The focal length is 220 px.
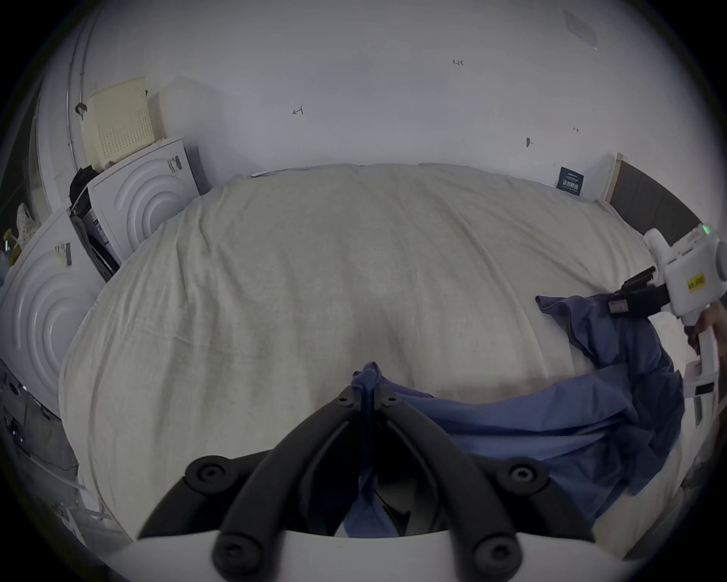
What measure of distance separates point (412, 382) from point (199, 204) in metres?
0.88

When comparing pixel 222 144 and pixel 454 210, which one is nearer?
pixel 454 210

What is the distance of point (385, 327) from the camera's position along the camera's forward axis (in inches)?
8.38

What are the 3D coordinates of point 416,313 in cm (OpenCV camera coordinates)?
(5.6, 2.3, 22.3)

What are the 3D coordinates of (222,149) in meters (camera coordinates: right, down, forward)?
(-0.720, -0.725, 0.790)

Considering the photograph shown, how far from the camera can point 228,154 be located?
2.656ft

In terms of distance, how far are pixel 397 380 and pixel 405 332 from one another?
51 mm

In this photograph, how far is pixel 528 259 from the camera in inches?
10.91

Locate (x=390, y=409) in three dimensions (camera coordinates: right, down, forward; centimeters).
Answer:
(1.1, 4.9, 8.1)

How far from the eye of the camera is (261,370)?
0.19 metres

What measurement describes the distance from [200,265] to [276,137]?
0.79 m

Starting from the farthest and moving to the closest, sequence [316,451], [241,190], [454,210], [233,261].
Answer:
[241,190] > [454,210] > [233,261] > [316,451]

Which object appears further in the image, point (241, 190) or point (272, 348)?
point (241, 190)

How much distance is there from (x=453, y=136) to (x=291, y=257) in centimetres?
82.2

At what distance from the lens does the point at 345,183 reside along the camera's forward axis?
0.55m

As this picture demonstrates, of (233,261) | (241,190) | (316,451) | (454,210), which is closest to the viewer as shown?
(316,451)

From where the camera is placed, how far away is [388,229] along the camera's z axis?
1.130 ft

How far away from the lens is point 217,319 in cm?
23.3

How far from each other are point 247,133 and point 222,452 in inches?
45.36

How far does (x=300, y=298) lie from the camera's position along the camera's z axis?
0.25 metres

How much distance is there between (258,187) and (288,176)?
0.12 m

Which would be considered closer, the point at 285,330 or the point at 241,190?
the point at 285,330

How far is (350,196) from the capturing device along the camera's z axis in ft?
1.53
